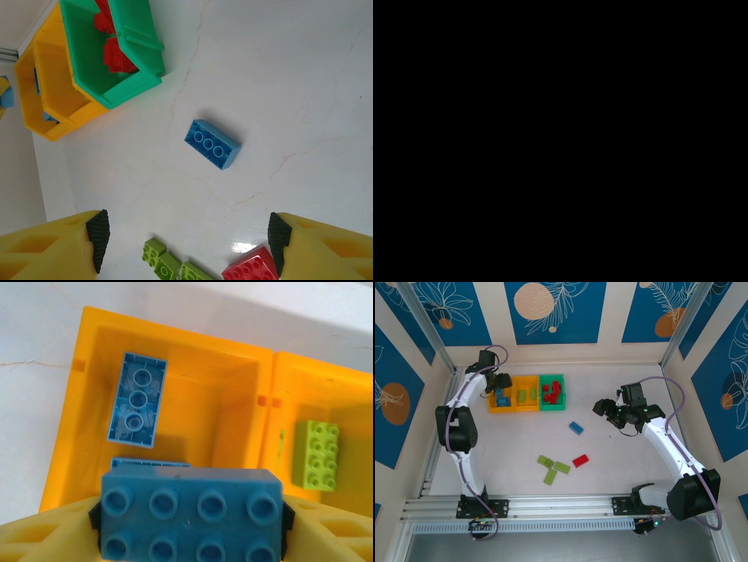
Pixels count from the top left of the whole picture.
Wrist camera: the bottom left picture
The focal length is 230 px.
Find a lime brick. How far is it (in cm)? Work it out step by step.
Location: (316, 455)
Edge pixels: (313, 489), (318, 420)
Span in pixels = √((318 − 313)² + (489 − 420)²) = 69 px
Physical span ≈ 6.4 cm
Depth = focal length × physical span / span in pixels = 230 × 6.4 / 69 = 21.3 cm
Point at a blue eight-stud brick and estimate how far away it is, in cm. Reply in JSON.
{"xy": [192, 512], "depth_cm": 7.7}
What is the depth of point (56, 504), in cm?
12.2
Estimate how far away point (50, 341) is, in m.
0.197
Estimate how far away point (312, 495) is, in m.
0.228
